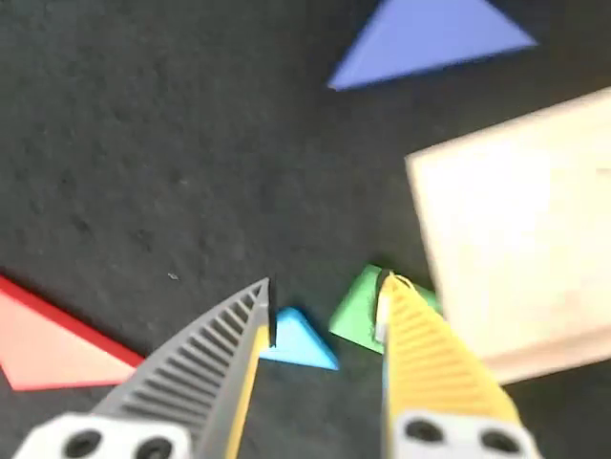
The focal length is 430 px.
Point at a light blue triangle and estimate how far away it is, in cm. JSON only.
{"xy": [296, 340], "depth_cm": 18.8}
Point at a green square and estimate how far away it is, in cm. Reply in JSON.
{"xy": [359, 301], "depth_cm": 18.3}
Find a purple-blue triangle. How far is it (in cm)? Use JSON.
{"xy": [431, 38], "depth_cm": 13.3}
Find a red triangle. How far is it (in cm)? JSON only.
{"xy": [47, 344], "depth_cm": 19.3}
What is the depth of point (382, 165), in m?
0.160
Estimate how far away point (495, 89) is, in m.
0.148
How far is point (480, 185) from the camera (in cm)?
16.0
